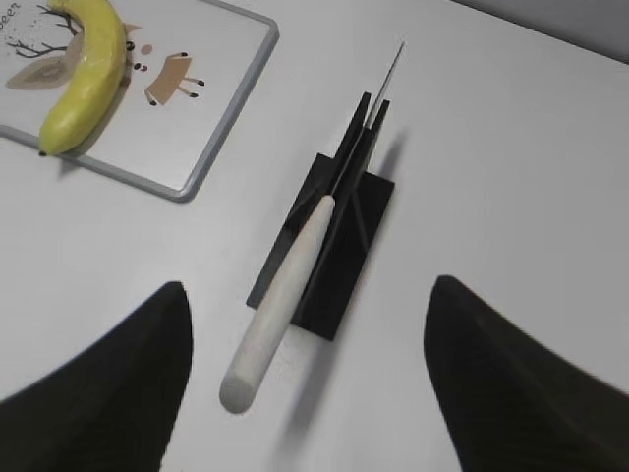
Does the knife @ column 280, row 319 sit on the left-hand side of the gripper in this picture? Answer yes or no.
Yes
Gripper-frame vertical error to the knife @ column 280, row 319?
Down 8.0 cm
